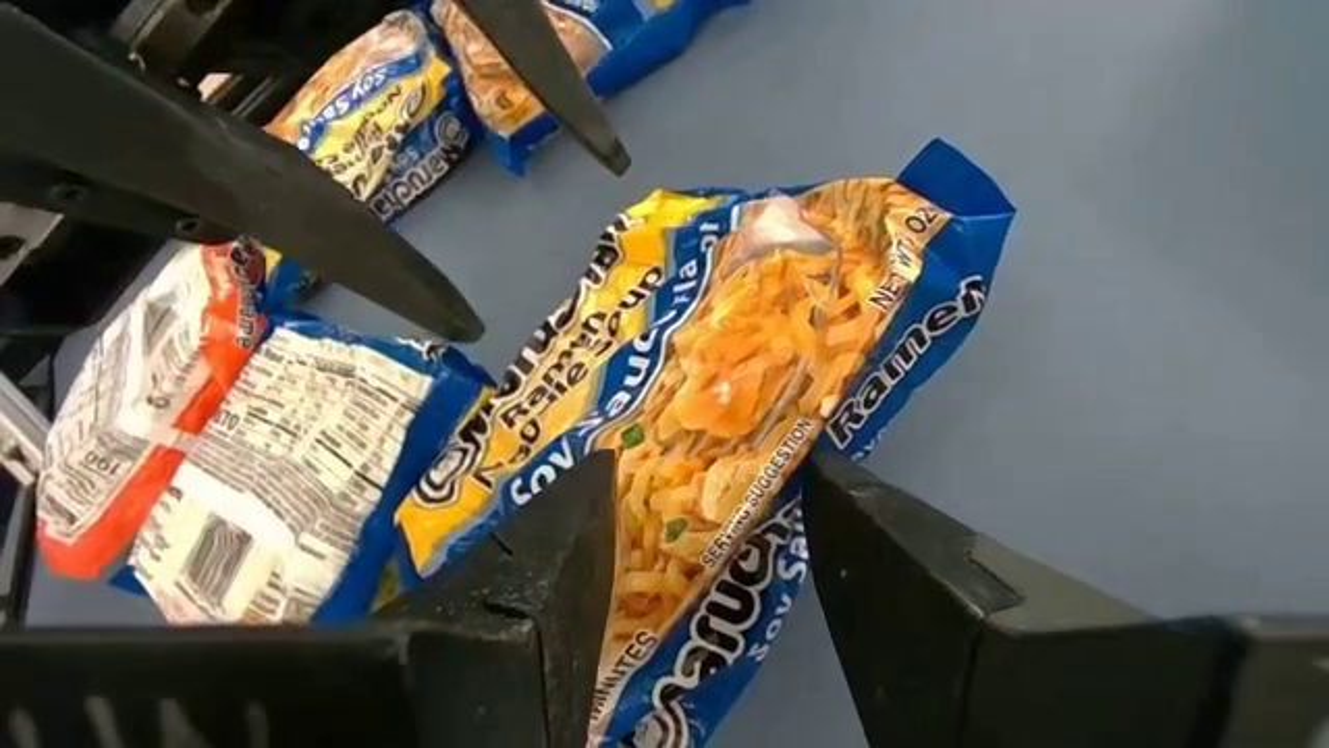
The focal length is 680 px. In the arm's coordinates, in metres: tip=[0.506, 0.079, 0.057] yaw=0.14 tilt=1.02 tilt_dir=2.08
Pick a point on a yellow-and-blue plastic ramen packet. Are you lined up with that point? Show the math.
Yellow-and-blue plastic ramen packet: pixel (769, 310)
Spot straight below the gripper: (725, 484)
Error right in the image ≈ 0.013 m
Error up in the image ≈ 0.026 m
Image right, in the arm's axes = (cos(yaw), sin(yaw)) = (cos(0.14), sin(0.14)) = (0.990, 0.140)
Image up, in the arm's axes = (-sin(yaw), cos(yaw)) = (-0.140, 0.990)
Move = error right × image right + error up × image up = 0.013 × (0.990, 0.140) + 0.026 × (-0.140, 0.990) = (0.009, 0.028) m
Target = tip + move = (0.506, 0.079) + (0.009, 0.028) = (0.515, 0.107) m
Distance to move = √(0.009² + 0.028²) = 0.029 m
Lined up (within 0.02 m)? 0.029 ≥ 0.02, so no
